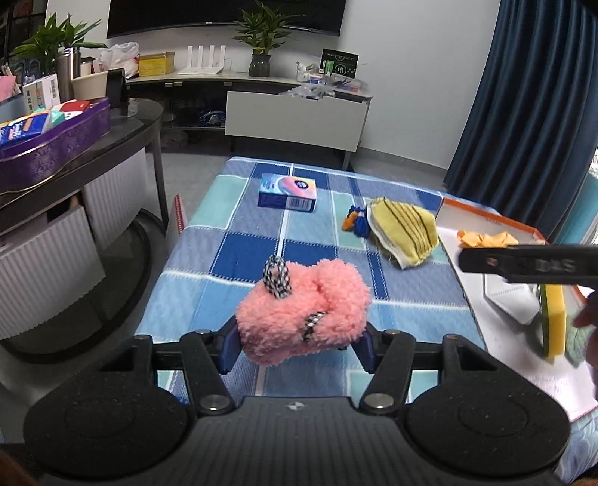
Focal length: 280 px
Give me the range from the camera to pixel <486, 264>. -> 15.8 cm
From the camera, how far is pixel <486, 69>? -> 107.9 cm
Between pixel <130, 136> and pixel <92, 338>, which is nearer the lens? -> Pixel <130, 136>
